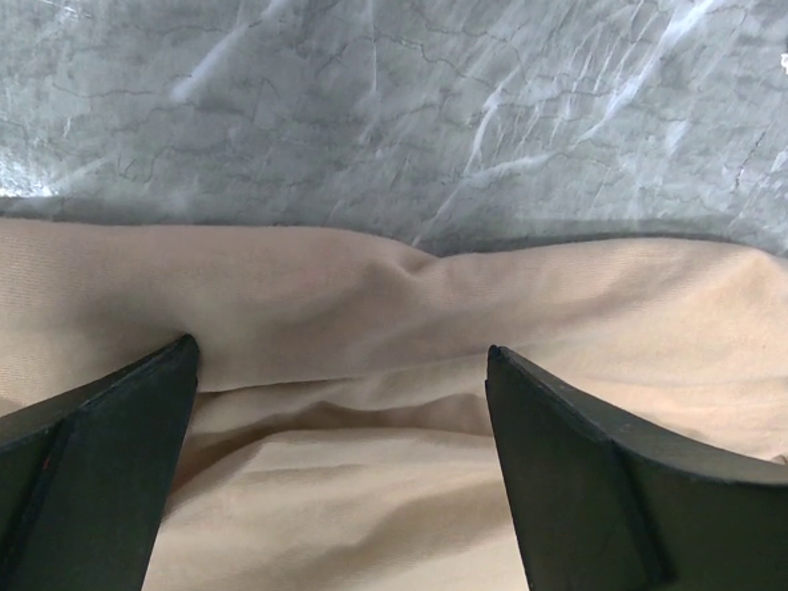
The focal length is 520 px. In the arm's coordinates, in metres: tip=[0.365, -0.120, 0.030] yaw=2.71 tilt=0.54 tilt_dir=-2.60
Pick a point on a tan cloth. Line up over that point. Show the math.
Tan cloth: pixel (340, 478)
Where the gripper would land: (332, 339)
Error right in the picture ~ 0.003 m
Error up in the picture ~ -0.062 m
Picture right, in the arm's axes = (cos(yaw), sin(yaw)) = (cos(2.71), sin(2.71)) = (-0.908, 0.418)
Picture up, in the arm's axes = (-sin(yaw), cos(yaw)) = (-0.418, -0.908)
Move = error right * picture right + error up * picture up = 0.003 * (-0.908, 0.418) + (-0.062) * (-0.418, -0.908) = (0.023, 0.058) m
Target = tip + move = (0.365, -0.120) + (0.023, 0.058) = (0.388, -0.062) m
Distance to move = sqrt(0.023**2 + 0.058**2) = 0.062 m
Lined up already (within 0.02 m)? 0.062 >= 0.02, so no
